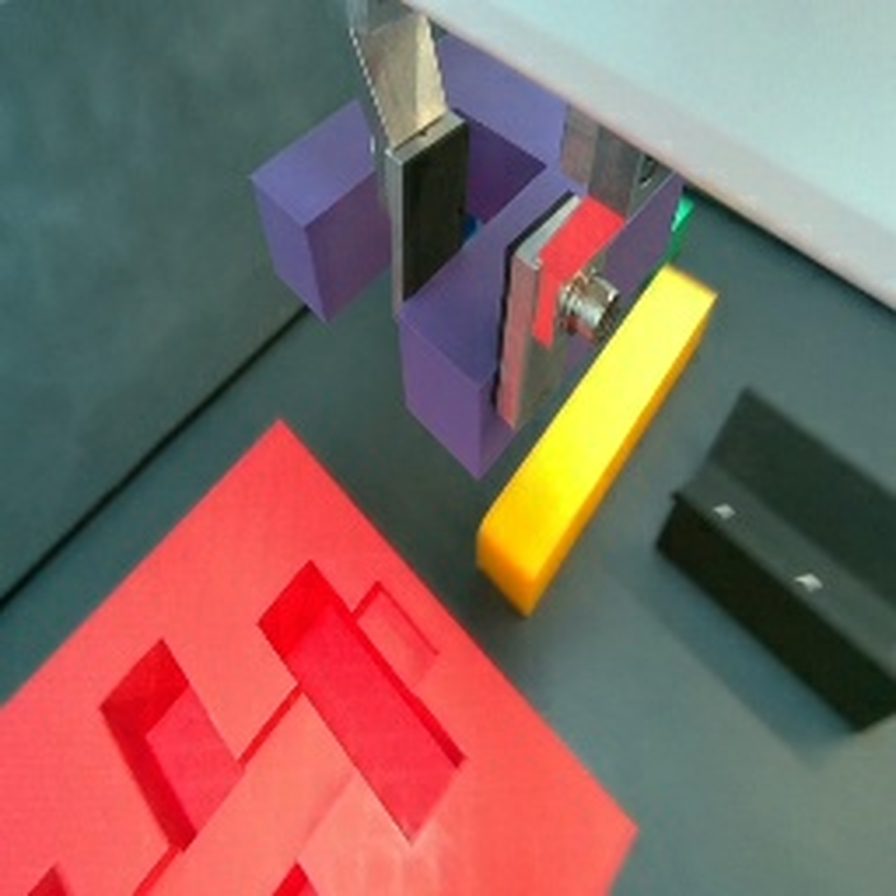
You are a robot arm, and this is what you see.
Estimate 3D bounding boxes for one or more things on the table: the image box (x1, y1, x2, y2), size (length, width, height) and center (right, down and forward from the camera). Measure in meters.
yellow rectangular block: [476, 266, 714, 616]; [0.201, 0.041, 0.038]; [0.096, -0.007, 0.339] m

